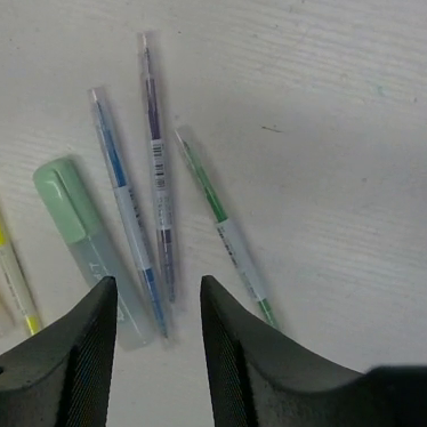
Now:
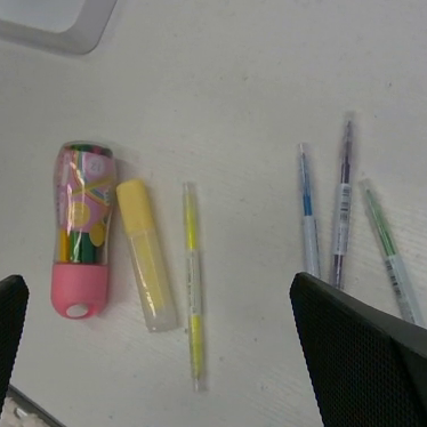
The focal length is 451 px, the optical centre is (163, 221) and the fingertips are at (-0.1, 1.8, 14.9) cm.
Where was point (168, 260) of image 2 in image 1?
out of view
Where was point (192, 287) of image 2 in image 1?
[14, 288]
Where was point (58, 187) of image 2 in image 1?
out of view
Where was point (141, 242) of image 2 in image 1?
out of view
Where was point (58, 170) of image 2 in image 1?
out of view
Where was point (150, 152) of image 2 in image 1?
out of view
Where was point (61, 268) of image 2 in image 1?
out of view
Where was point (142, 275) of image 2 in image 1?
out of view
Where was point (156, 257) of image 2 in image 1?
out of view
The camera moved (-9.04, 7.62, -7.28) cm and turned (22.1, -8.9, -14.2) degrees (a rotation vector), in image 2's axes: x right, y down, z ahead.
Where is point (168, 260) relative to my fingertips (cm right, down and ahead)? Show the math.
Same point in image 1: out of view, so can't triangulate
Estimated depth ≈ 34.4 cm
Right of the camera = (x - centre x) × depth / focal length = (168 - 163) × 34.4 / 451 = 0.4 cm
Down from the camera = (y - centre y) × depth / focal length = (260 - 221) × 34.4 / 451 = 3.0 cm
Offset = (right, down, depth) - fingertips = (0.4, 3.0, 34.4) - (-0.1, 1.8, 14.9) = (0.5, 1.2, 19.5) cm
Between the fingers? no
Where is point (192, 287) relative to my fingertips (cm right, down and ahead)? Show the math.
Same point in image 1: (14, 288)
Lens distortion: small
Corrected for the turn = (14, 288) rotated by (-22.1, 8.9, 14.2) degrees = (40, 442)
Shift in y = 442 - 287 = 155 px
Pixels from centre = 442 - 221 = 221 px
Depth = (focal length × move down - pixels from centre × move ahead) / shift = (451 × 7.62 - 221 × (-7.28)) / 155 = (3436.62 - (-1608.88)) / 155 = 5045.5 / 155 = 32.6 cm
Right of the camera = (x - centre x) × depth / focal length = (192 - 163) × 32.6 / 451 = 2.1 cm
Down from the camera = (y - centre y) × depth / focal length = (287 - 221) × 32.6 / 451 = 4.8 cm
Offset = (right, down, depth) - fingertips = (2.1, 4.8, 32.6) - (-0.1, 1.8, 14.9) = (2.2, 3.0, 17.7) cm
Between the fingers? no
